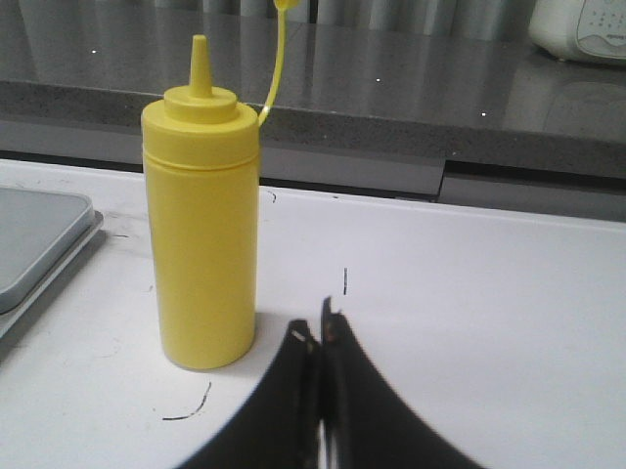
How far forward of the tool tip is the scale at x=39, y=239, along the tool axis? Answer in centimeters.
=> 23.2
Would lining up on the bottle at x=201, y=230 mean heading right? Write 1 for yes and 0 for no.
=> 0
How far forward until the jaws are level with the bottle? Answer in centimeters.
=> 14.0
Find the left/right offset of the scale relative to the tips of the gripper. Answer in centimeters.
=> left by 20.4
